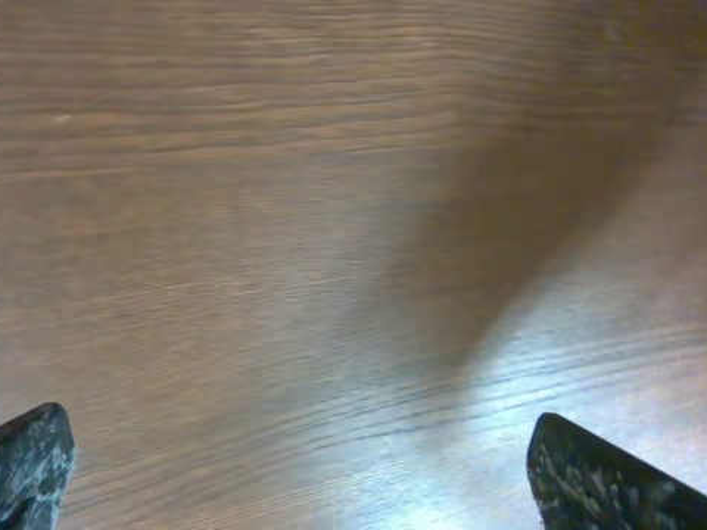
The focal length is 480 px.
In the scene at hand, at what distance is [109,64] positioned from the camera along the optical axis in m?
0.177

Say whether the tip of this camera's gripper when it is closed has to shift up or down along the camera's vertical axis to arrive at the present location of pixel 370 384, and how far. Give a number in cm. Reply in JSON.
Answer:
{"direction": "down", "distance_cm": 3.2}

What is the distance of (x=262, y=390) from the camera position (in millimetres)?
237

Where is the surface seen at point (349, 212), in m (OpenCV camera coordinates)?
(-0.002, -0.025, 0.233)

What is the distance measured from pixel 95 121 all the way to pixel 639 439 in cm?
41.4

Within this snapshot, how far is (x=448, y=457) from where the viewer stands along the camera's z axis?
0.300 metres

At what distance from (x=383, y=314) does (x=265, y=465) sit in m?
0.102

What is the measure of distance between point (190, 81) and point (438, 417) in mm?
225

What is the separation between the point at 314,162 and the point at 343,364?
0.106m

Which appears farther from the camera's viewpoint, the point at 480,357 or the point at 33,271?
the point at 480,357

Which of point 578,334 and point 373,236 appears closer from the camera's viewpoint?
point 373,236

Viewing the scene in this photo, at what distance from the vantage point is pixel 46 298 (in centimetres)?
18.7

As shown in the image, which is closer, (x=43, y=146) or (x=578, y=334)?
(x=43, y=146)

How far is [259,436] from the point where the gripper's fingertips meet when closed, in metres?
0.163

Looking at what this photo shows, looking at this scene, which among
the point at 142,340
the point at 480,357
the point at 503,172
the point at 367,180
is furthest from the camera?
the point at 480,357

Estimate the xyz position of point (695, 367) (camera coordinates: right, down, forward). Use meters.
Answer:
(0.255, 0.077, 0.379)

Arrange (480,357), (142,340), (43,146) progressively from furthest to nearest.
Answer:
(480,357), (142,340), (43,146)

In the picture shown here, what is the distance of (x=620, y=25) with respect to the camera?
0.272 metres

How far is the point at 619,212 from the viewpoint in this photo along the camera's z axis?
0.306 metres

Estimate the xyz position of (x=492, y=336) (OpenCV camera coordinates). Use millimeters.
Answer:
(81, 42, 290)

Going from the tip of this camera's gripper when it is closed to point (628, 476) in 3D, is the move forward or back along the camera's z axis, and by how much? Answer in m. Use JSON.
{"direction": "back", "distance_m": 0.021}

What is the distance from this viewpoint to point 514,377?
0.305 m

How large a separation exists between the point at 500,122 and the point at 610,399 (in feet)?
0.715

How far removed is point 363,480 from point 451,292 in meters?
0.120

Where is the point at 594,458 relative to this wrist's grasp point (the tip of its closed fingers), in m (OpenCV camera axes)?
(0.049, -0.002, -0.014)

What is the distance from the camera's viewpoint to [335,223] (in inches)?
9.11

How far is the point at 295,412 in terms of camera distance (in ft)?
0.814
